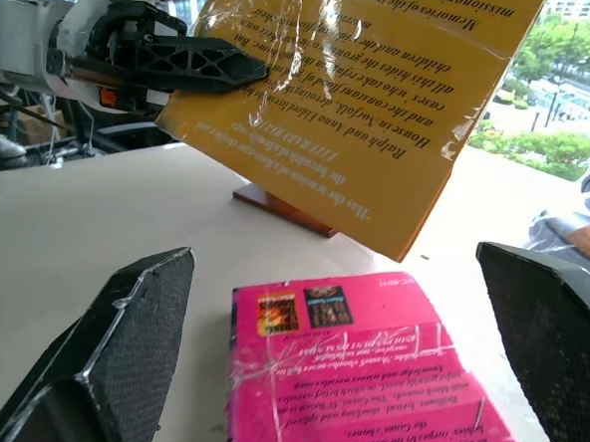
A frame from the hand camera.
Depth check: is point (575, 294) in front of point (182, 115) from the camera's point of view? Yes
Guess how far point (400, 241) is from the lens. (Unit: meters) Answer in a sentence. From the lens, point (400, 241) is about 0.166 meters away.
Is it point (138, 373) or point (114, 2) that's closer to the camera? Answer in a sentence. Looking at point (138, 373) and point (114, 2), the camera sits closer to point (138, 373).
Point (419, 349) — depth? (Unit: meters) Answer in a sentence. The z-distance from the camera to point (419, 349) is 0.237 meters.
